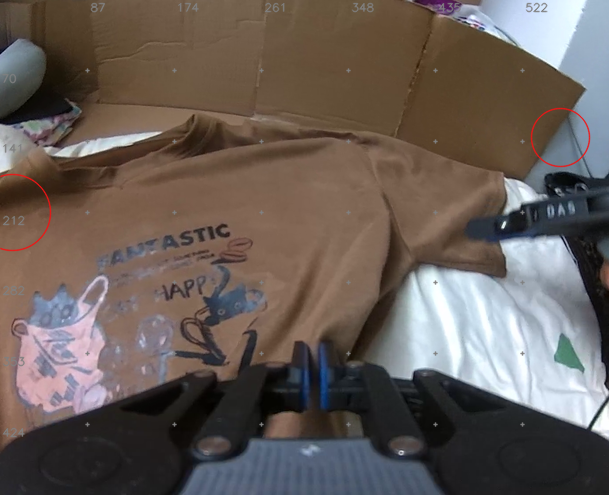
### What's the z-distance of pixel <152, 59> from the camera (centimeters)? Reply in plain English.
Estimated at 40.8 cm.

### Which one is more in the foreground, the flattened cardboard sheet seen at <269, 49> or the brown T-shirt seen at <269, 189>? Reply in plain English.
The nearer one is the brown T-shirt.

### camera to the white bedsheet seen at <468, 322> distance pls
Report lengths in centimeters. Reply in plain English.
The depth is 24.9 cm.

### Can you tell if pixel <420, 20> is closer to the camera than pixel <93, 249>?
no

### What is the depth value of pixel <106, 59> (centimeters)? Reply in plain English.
Its depth is about 40.2 cm.

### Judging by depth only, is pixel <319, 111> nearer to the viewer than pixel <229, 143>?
no

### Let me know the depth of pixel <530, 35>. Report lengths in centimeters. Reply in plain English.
Somewhere near 33.8 cm.

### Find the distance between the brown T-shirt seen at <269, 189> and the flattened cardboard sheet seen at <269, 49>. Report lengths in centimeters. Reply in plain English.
Just about 23.2 cm.

